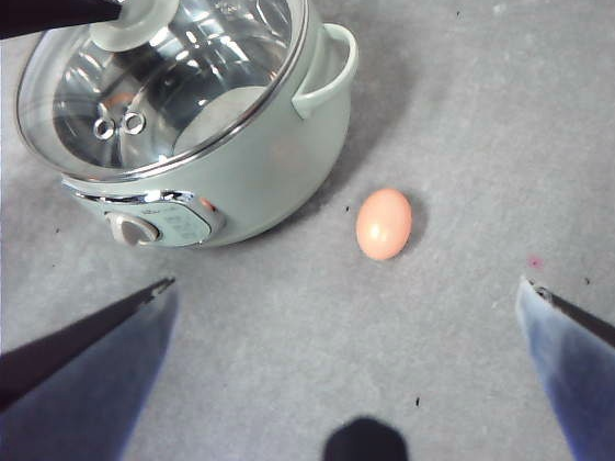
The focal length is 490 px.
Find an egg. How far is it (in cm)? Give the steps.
Location: (383, 223)
Endpoints: (384, 189), (384, 259)
Size in the image = 259 - 189 = 70 px
Actual size ≈ 5.5 cm
Depth = focal length · actual size / size in the image = 490 · 5.5 / 70 = 38.5 cm
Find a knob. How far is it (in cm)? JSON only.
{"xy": [132, 2], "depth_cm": 33.2}
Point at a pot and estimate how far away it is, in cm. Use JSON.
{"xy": [257, 171], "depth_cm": 35.4}
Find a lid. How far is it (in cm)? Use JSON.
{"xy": [164, 54], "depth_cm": 45.3}
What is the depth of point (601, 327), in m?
0.106
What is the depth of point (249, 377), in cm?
38.0
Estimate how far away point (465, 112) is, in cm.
44.3
